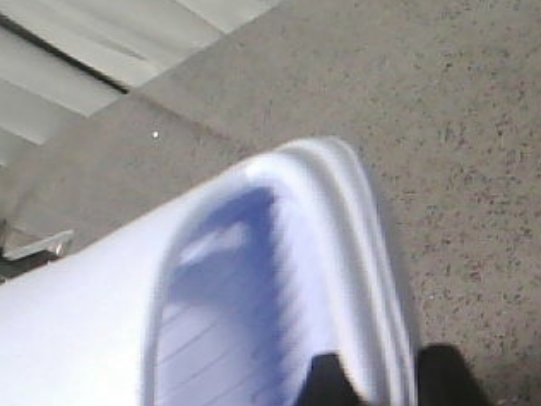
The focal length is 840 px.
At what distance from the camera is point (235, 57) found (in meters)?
0.804

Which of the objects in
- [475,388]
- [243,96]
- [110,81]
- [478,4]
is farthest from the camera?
[110,81]

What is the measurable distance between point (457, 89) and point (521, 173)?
9.4 centimetres

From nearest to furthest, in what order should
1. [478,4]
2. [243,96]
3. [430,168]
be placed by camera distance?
[430,168] → [478,4] → [243,96]

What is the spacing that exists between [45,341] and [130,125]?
0.818 metres

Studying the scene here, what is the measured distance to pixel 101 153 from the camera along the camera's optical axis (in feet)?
3.270

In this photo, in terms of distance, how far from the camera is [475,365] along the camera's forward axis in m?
0.387

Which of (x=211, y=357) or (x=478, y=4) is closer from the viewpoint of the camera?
(x=211, y=357)

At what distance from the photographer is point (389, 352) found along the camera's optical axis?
10.4cm

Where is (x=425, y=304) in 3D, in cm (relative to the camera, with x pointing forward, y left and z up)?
(43.5, -8.1, -5.3)

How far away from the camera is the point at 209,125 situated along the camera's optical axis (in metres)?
0.780

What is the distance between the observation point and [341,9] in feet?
2.183

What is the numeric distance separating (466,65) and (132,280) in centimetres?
38.3

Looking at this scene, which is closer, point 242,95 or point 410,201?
point 410,201

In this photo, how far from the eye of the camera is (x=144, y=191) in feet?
2.754

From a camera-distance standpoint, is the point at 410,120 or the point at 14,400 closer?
the point at 14,400

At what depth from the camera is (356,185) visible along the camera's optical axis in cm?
12.3

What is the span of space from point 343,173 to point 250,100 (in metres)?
0.612

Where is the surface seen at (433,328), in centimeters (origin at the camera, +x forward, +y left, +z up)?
(42.1, -8.3, -6.4)

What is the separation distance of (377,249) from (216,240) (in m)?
0.053

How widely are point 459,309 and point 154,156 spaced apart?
501mm

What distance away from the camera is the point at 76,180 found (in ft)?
3.370

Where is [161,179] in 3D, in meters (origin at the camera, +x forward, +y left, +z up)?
(0.816, 0.101, 0.023)
